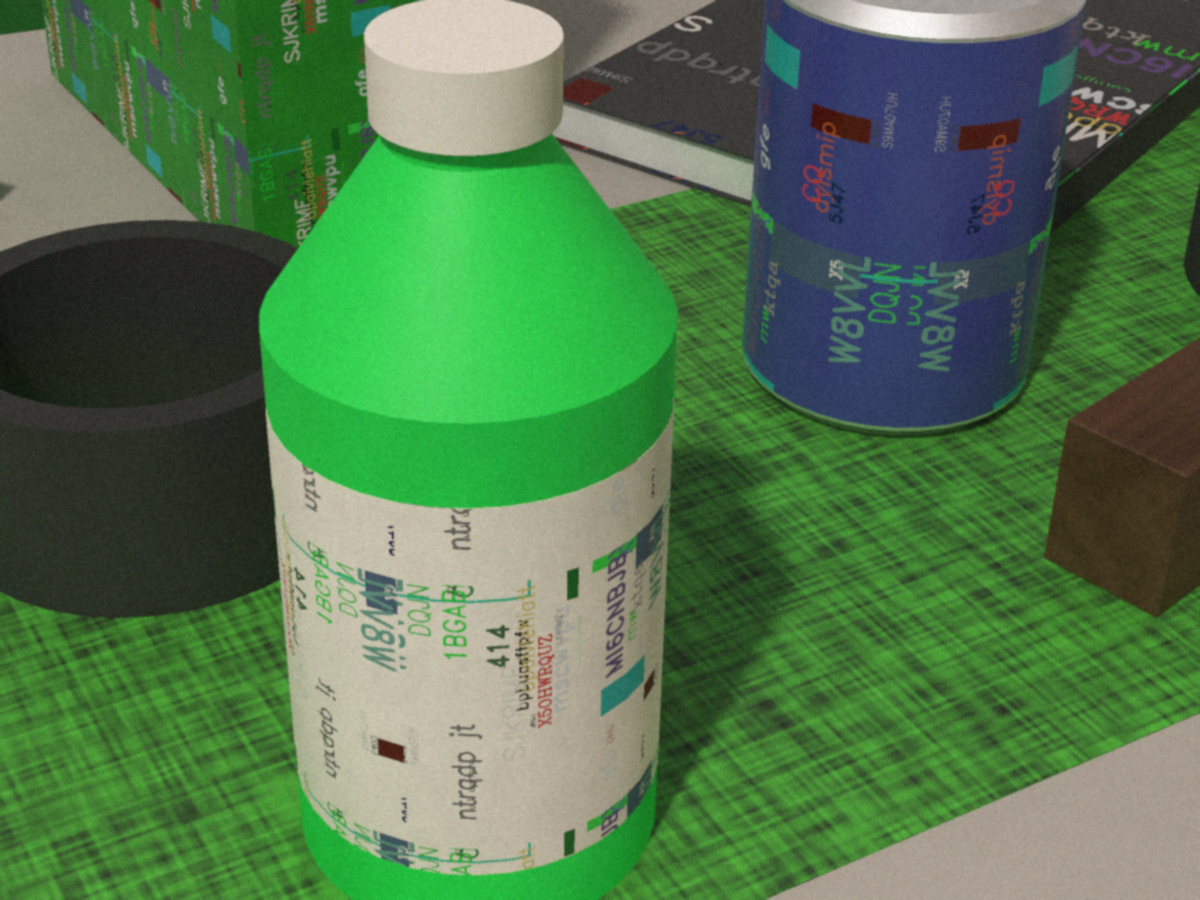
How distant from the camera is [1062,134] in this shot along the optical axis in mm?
478

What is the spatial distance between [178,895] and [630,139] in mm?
321

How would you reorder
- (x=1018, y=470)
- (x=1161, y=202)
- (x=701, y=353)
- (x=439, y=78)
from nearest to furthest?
(x=439, y=78), (x=1018, y=470), (x=701, y=353), (x=1161, y=202)

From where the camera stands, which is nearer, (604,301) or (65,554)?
(604,301)

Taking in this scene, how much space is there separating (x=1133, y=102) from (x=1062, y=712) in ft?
0.923

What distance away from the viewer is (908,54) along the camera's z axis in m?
0.445

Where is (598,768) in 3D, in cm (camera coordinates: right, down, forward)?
(0.0, 5.6, 35.4)

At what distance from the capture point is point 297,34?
533 millimetres

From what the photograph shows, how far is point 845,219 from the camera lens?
0.472 m

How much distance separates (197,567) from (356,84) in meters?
0.170

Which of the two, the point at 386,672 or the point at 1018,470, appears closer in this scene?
the point at 386,672

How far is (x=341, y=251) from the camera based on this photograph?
31.3 centimetres

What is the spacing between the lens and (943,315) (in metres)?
0.482

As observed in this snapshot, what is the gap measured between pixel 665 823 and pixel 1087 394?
19.4 centimetres

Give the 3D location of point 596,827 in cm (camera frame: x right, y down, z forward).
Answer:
(-0.1, 6.7, 36.2)

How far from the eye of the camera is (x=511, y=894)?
36.1 centimetres

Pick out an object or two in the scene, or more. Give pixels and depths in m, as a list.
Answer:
- bottle [471, 485]: 0.311 m

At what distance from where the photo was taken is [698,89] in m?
0.639
